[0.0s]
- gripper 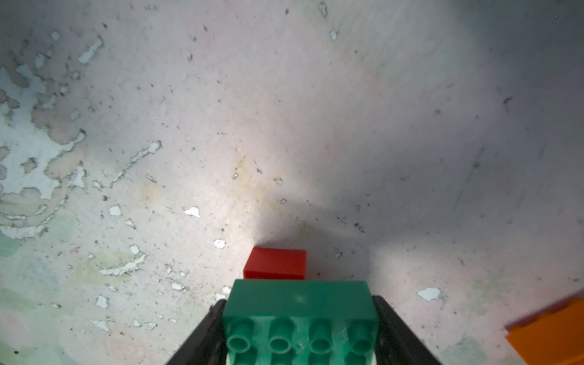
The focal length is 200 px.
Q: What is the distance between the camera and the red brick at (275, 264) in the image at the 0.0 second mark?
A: approx. 11.0 cm
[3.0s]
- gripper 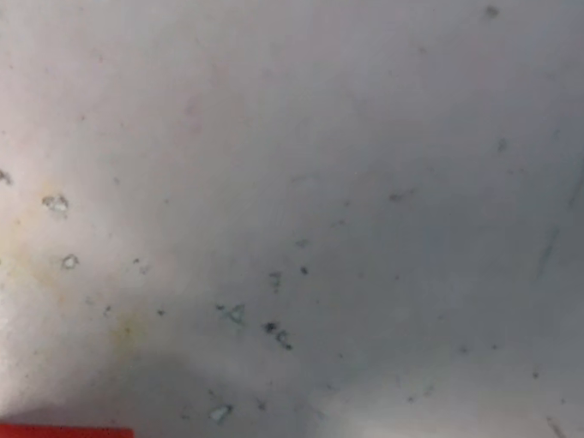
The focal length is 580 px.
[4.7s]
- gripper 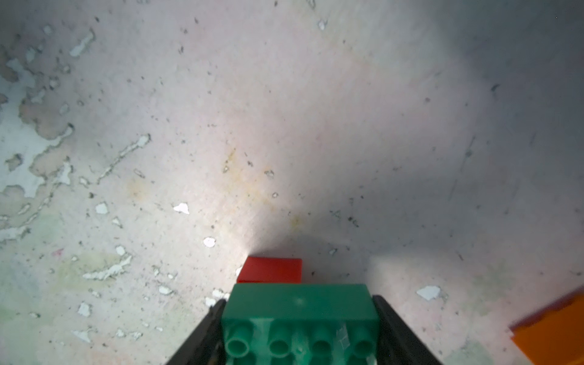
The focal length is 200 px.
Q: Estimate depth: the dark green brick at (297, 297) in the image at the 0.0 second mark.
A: approx. 8.4 cm
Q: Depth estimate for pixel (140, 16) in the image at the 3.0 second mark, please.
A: approx. 10.0 cm
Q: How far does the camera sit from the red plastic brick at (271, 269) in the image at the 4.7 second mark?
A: approx. 10.1 cm
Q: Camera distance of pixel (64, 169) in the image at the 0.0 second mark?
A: approx. 11.9 cm
